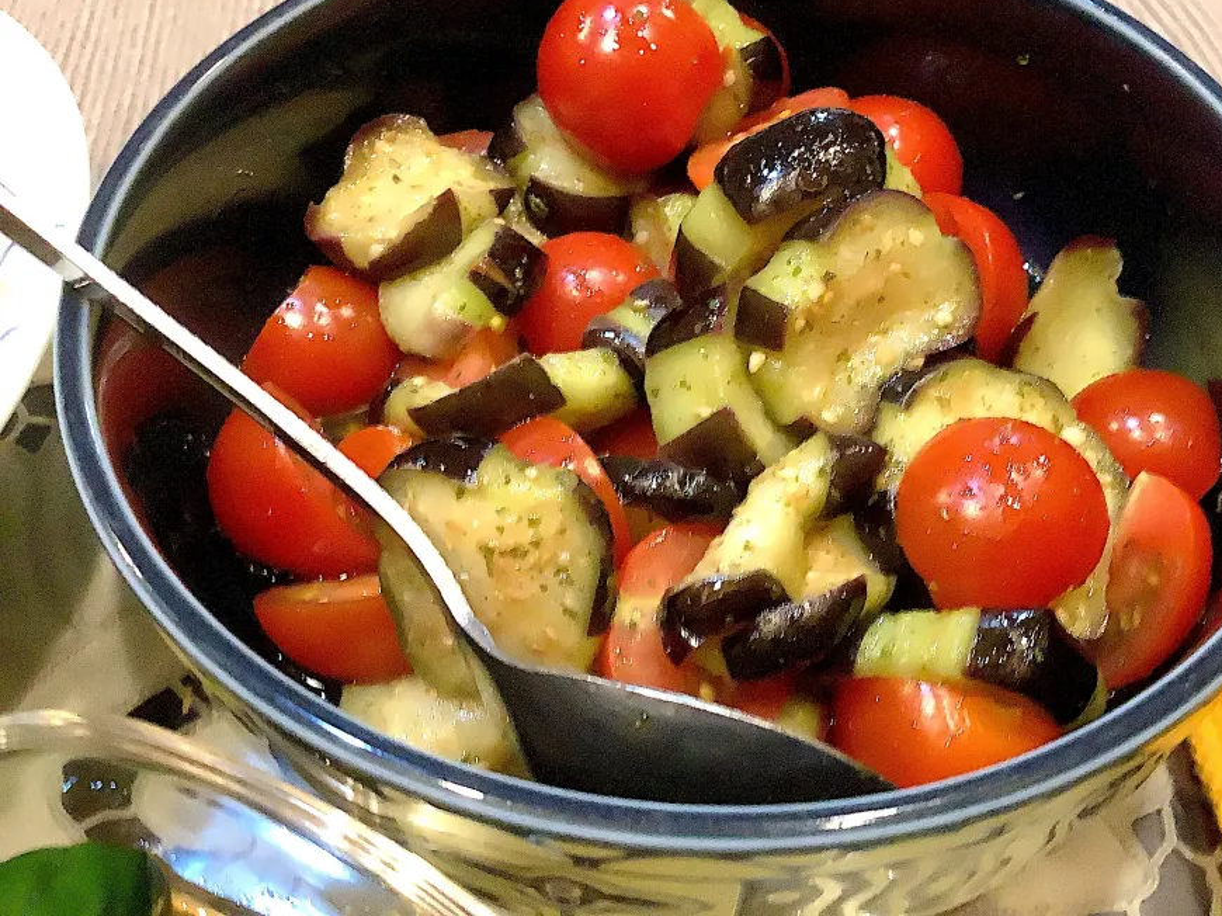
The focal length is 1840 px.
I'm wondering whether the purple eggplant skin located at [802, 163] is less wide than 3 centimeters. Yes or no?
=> Yes.
